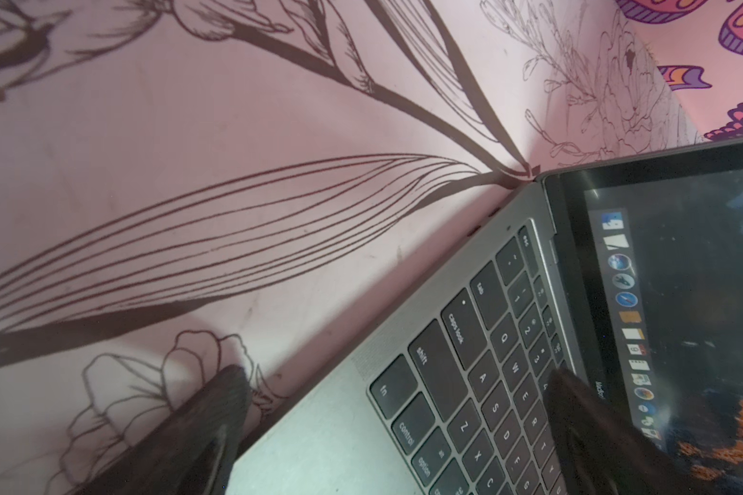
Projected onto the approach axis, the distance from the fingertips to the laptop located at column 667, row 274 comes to 59 millimeters.
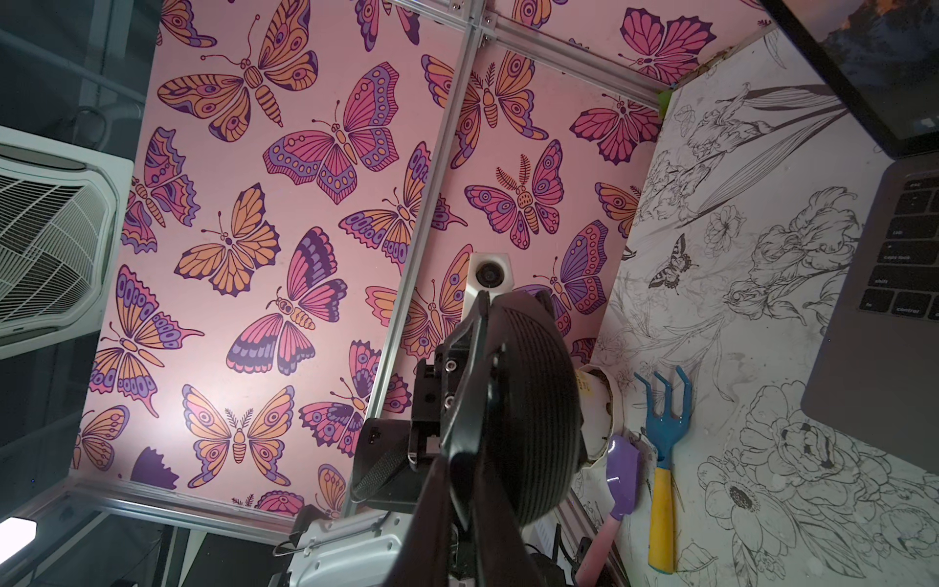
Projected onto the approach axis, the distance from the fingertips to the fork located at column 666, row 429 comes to 246 millimeters.
